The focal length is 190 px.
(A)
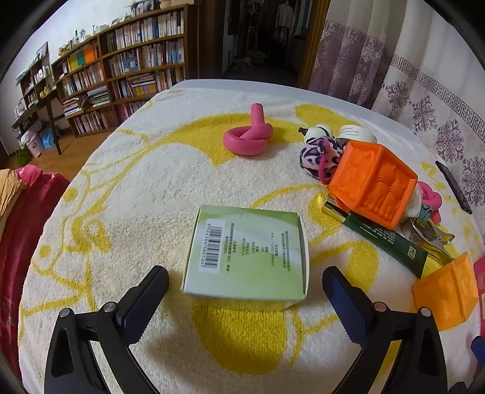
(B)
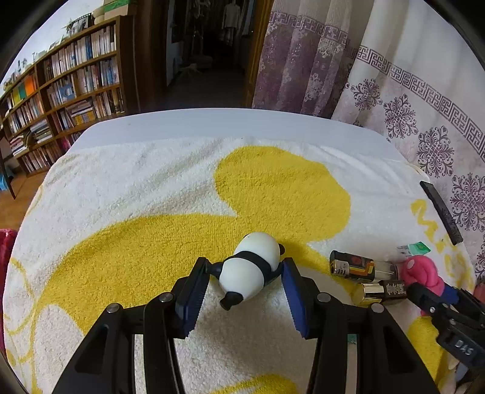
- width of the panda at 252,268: 2.6 centimetres
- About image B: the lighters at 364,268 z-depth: 13.4 centimetres
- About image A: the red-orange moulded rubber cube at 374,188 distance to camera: 10.9 centimetres
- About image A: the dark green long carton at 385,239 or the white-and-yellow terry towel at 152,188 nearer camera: the dark green long carton
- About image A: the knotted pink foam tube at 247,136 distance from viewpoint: 18.3 centimetres
